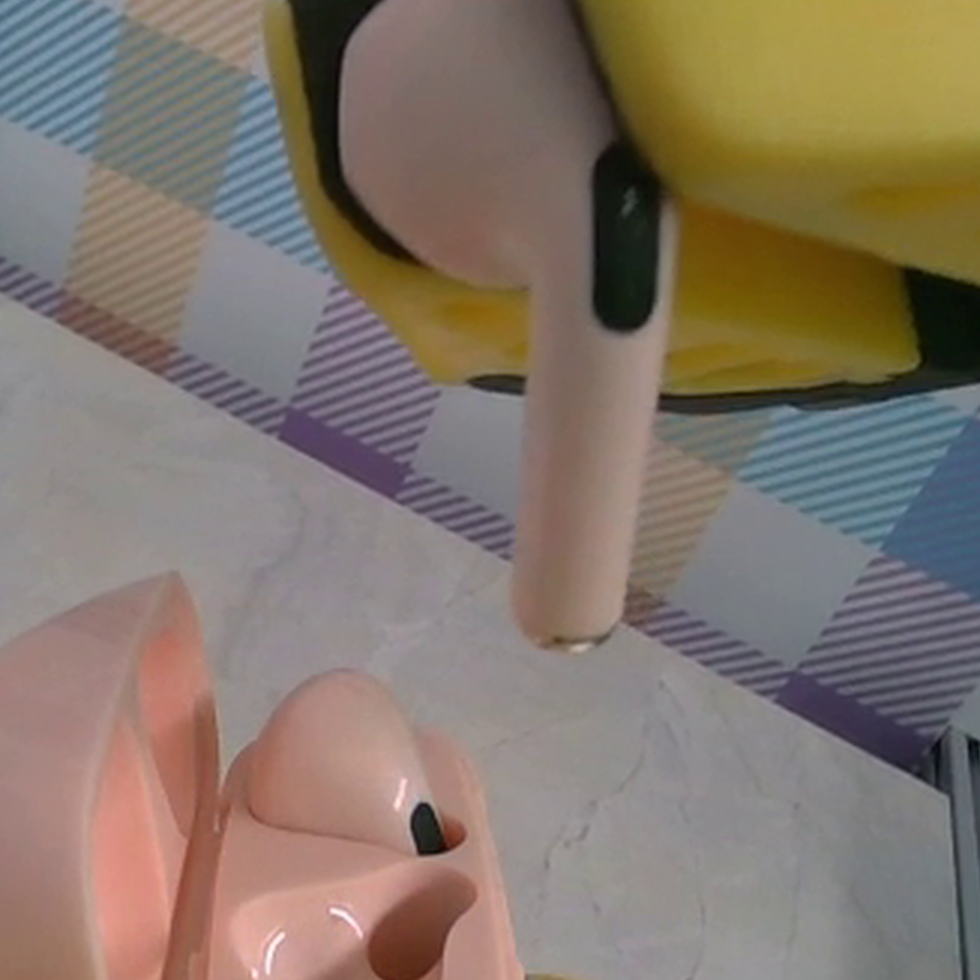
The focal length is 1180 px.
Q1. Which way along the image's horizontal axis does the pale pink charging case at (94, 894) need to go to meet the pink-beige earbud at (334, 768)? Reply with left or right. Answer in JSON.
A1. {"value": "right"}

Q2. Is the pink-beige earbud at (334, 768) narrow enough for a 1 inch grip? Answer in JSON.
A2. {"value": true}

